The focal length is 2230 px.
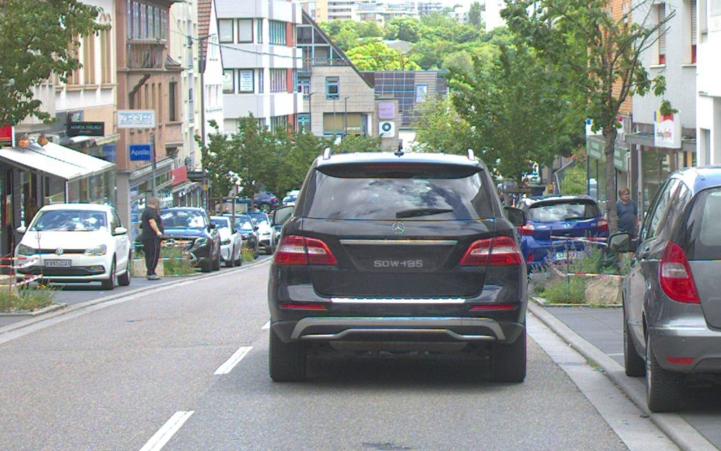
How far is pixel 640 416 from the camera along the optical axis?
14.7m

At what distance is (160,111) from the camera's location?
73.6 meters

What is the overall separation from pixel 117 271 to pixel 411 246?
881 inches

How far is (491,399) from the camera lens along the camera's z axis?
1584cm

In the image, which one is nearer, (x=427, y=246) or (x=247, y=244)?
(x=427, y=246)

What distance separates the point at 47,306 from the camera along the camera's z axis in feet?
94.8

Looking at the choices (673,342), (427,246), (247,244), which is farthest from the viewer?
(247,244)

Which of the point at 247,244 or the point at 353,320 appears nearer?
the point at 353,320

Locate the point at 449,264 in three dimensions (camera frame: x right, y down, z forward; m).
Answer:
(0.63, 0.27, 15.71)

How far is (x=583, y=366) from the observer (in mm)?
18849

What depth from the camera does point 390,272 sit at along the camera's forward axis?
15.8 metres

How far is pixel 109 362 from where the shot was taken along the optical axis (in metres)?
19.7

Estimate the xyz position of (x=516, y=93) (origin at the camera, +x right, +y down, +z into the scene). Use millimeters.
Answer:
(3428, -2883, 49030)

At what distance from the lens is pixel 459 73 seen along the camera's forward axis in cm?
5064

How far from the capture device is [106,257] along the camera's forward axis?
3735 centimetres

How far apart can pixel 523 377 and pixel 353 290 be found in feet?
4.51

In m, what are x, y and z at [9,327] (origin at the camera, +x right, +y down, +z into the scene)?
(-4.04, 1.16, 25.85)

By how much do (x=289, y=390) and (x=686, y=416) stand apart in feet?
11.1

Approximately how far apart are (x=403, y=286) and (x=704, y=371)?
2.57m

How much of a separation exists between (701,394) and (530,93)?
1396 inches

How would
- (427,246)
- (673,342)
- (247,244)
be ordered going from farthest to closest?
(247,244)
(427,246)
(673,342)

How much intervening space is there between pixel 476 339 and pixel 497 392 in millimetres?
878
